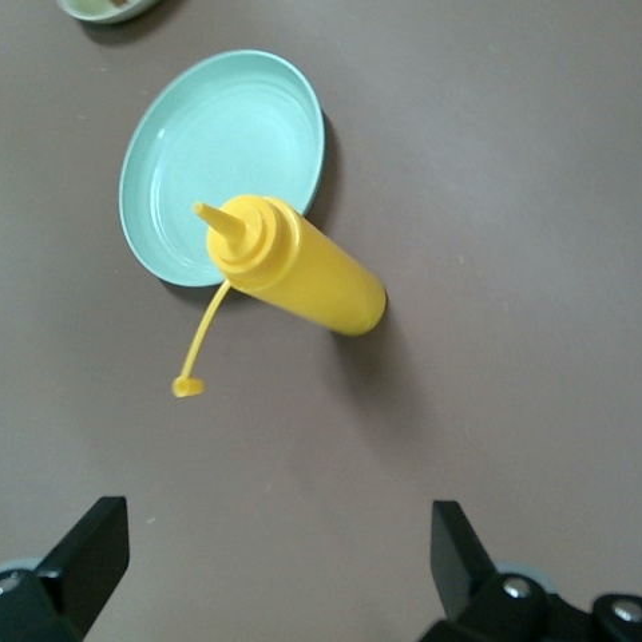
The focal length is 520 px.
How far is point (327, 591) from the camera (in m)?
0.34
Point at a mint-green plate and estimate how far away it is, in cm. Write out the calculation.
Location: (233, 127)
Opposite edges: (127, 237), (311, 88)
Apparent span = √((311 - 127)² + (237 - 88)²) = 237 px
Actual span ≈ 19.6 cm
Distance = focal length × actual span / apparent span = 520 × 19.6 / 237 = 43.0 cm
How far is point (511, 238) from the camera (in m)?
0.33
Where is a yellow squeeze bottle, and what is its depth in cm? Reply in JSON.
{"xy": [269, 253], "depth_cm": 22.7}
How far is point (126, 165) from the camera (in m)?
0.45
